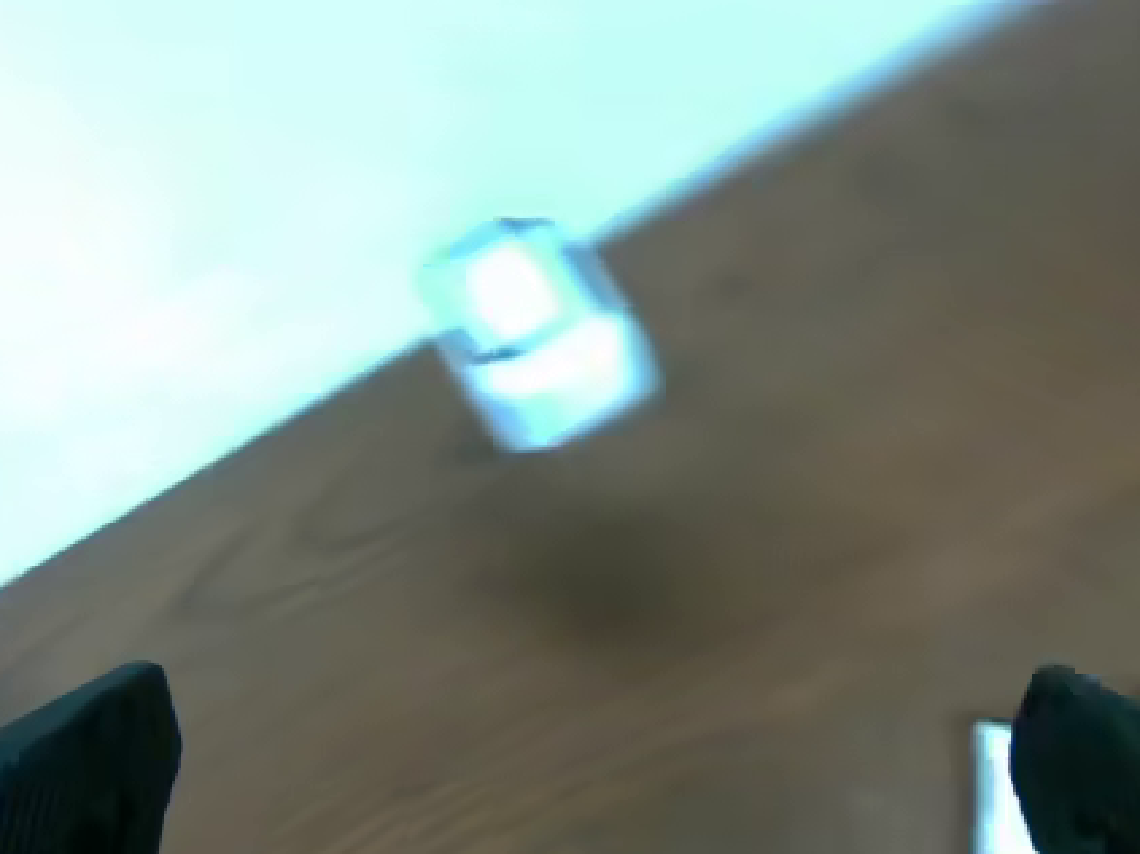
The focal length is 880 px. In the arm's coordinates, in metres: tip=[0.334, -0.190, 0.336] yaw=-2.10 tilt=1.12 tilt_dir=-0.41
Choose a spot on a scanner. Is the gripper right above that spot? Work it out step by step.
Scanner: at (534, 362)
Going straight down, the gripper lands: below the picture
Gap right in the picture ≈ -0.093 m
Gap up in the picture ≈ 0.288 m
Picture right, in the arm's axes = (cos(yaw), sin(yaw)) = (cos(-2.10), sin(-2.10)) = (-0.505, -0.863)
Picture up, in the arm's axes = (-sin(yaw), cos(yaw)) = (0.863, -0.505)
Move = gap right × picture right + gap up × picture up = -0.093 × (-0.505, -0.863) + 0.288 × (0.863, -0.505) = (0.296, -0.065) m
Target = tip + move = (0.334, -0.190) + (0.296, -0.065) = (0.630, -0.255) m
Length of the move = √(0.296² + (-0.065)²) = 0.303 m
Lined up (within 0.02 m)? 0.303 ≥ 0.02, so no
